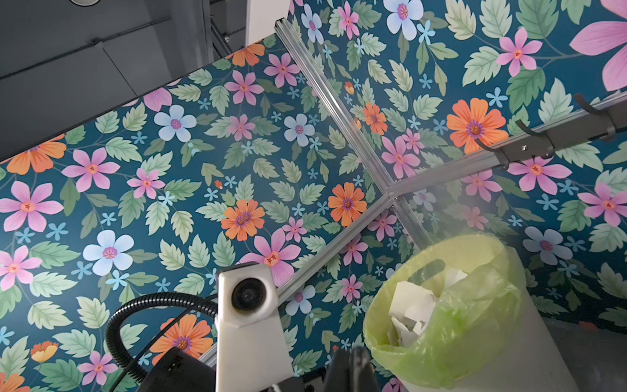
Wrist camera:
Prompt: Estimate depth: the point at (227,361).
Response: 7.1 in.

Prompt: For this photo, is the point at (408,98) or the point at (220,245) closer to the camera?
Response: The point at (408,98).

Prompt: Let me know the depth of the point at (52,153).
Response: 25.9 in.

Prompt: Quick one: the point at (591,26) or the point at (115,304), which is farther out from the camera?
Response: The point at (115,304).

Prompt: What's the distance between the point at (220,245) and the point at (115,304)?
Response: 8.9 in.

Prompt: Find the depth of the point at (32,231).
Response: 24.6 in.

